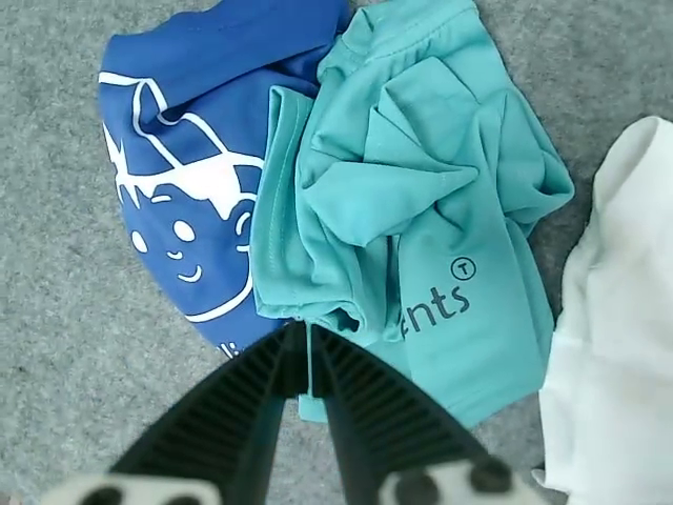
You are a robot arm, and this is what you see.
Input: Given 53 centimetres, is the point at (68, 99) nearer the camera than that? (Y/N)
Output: Y
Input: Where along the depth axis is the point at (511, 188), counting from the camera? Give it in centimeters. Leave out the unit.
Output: 21.8
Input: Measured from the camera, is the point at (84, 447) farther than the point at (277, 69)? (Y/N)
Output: Y
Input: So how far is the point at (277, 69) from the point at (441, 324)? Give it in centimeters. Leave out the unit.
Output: 14.7
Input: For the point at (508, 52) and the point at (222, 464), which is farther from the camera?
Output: point at (508, 52)
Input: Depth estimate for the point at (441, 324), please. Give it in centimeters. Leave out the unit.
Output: 23.1
